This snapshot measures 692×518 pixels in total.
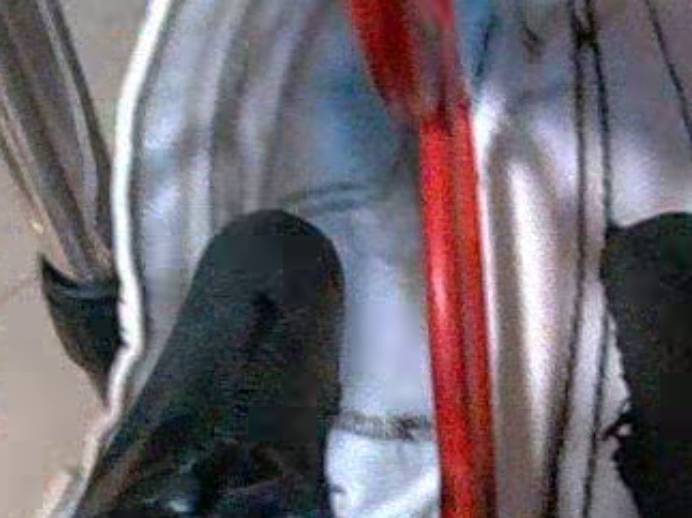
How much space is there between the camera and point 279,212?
3.65 inches

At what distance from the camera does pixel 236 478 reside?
0.065 metres

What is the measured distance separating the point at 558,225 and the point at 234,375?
0.066 metres

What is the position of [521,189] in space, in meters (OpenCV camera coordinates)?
(0.026, -0.011, 0.127)

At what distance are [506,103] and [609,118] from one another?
0.016m

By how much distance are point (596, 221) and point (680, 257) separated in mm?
33

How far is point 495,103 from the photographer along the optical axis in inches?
5.06

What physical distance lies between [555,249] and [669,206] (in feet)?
0.058

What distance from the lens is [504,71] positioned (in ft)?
0.412

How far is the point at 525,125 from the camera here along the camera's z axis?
0.418ft

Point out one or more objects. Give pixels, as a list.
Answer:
- red hanger (420,116)

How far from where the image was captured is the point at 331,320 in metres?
0.082

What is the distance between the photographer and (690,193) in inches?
4.41

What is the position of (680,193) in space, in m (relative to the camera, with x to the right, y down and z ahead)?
(0.045, -0.009, 0.113)

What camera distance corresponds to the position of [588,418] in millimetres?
112
